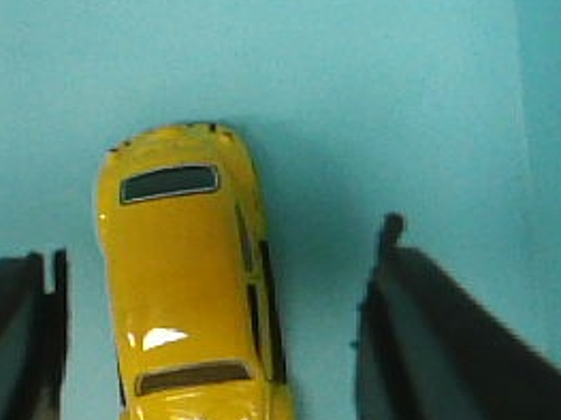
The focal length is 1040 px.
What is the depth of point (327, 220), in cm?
30.4
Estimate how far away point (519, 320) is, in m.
0.294
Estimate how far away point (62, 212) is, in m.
0.312
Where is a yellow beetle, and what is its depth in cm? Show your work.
Location: (207, 410)
Endpoints: (113, 330), (275, 316)
Span in the image = sqrt((275 - 113)^2 + (330 - 316)^2) = 163 px
Actual span ≈ 4.2 cm
Depth = focal length * actual span / span in the image = 1040 * 4.2 / 163 = 26.8 cm
